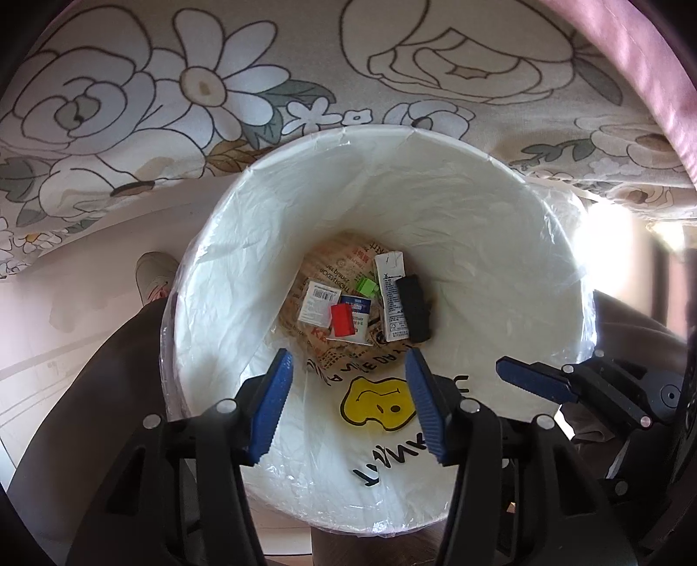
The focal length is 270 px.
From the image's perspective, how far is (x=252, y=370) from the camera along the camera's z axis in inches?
7.03

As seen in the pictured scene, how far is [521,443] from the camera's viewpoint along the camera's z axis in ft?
0.197

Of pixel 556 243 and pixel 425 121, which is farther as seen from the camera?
pixel 556 243

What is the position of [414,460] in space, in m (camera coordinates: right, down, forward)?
(0.055, 0.151, 0.195)

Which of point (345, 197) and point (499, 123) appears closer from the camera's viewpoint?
point (499, 123)

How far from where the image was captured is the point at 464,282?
263mm

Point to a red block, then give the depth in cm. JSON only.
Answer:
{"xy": [342, 320], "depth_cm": 33.6}

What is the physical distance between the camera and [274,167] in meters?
0.105

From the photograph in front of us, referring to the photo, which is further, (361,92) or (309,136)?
(309,136)

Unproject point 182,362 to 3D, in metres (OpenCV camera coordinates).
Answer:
(-0.075, 0.033, 0.099)

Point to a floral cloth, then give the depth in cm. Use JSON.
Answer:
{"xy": [218, 87], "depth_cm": 5.8}

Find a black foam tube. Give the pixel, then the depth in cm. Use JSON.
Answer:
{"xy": [416, 308], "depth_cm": 34.3}

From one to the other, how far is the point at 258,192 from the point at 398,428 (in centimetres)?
23.9

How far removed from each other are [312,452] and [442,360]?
178mm

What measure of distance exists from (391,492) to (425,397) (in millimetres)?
136

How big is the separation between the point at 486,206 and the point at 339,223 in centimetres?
15.9

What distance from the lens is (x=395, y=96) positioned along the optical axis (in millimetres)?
83

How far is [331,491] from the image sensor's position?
0.146 meters

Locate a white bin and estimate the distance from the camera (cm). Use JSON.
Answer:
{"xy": [544, 226], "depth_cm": 12.5}

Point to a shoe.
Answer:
(152, 278)

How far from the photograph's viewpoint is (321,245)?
35.4 cm

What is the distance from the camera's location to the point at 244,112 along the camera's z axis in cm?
7.6
